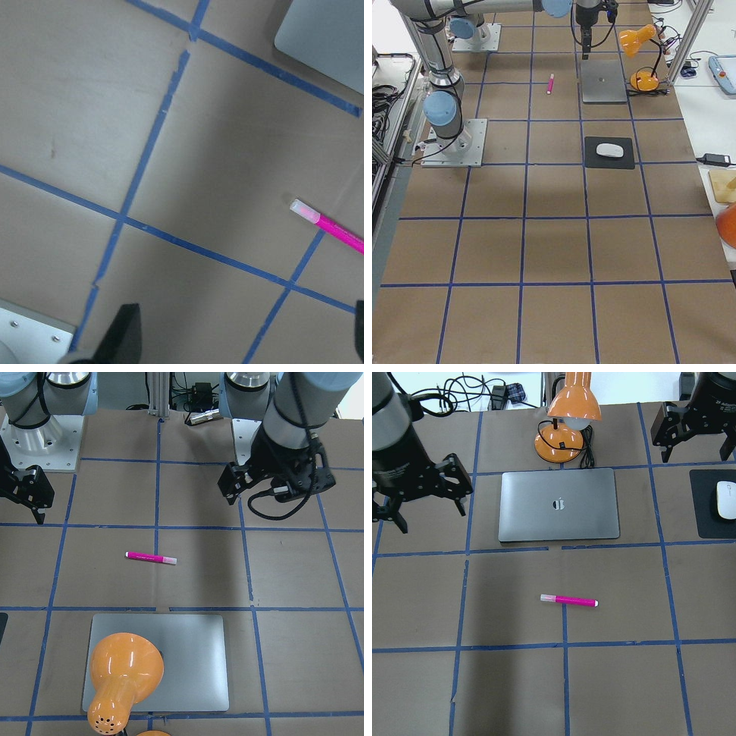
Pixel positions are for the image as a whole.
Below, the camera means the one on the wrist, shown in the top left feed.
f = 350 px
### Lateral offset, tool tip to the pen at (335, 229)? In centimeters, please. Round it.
13 cm right.

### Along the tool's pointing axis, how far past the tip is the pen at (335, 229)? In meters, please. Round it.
0.28 m.

